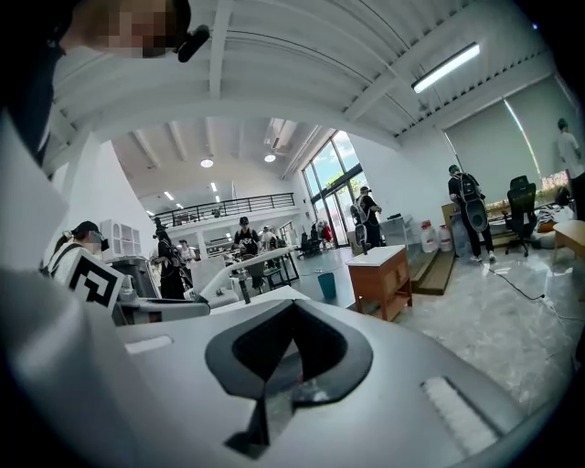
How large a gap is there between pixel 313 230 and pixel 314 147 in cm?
353.4

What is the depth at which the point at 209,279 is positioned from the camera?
1445 mm

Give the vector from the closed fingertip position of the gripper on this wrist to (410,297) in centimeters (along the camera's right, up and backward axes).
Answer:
(132.0, -69.8, -111.0)

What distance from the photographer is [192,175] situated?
5563mm

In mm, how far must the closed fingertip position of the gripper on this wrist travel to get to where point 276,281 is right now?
2853

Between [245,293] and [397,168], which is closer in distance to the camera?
[245,293]

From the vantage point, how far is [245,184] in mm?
6667

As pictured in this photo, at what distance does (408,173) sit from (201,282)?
14.265 ft

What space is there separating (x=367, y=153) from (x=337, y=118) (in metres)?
2.281

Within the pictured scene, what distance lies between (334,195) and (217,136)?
5.494 meters

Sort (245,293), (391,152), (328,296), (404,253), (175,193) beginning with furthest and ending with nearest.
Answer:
1. (175,193)
2. (391,152)
3. (328,296)
4. (404,253)
5. (245,293)

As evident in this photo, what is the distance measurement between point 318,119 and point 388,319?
248.5 cm

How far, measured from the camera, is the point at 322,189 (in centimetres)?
588.6

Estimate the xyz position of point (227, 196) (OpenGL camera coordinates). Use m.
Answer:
(-3.410, 1.735, -6.389)

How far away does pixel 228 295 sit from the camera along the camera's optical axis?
129.0cm

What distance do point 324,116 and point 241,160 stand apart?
6.319 metres

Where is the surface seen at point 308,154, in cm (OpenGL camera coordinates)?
(57.6, 345.2, -565.8)

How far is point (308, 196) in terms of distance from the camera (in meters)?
6.755

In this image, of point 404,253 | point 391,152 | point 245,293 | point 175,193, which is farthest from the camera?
point 175,193

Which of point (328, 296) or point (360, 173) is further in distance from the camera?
point (360, 173)

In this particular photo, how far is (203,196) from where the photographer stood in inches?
234.46

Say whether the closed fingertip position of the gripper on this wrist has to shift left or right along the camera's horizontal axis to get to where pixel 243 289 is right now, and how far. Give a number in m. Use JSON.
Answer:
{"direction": "left", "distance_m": 0.354}

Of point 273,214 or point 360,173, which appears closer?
point 360,173

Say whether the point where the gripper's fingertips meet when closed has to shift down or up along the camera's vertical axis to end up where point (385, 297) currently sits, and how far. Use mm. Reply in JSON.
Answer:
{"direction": "down", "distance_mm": 516}

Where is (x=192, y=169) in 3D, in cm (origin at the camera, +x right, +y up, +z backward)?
(-504.6, 304.6, -552.3)

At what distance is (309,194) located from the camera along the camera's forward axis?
6.783m

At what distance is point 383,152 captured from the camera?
114.72 inches
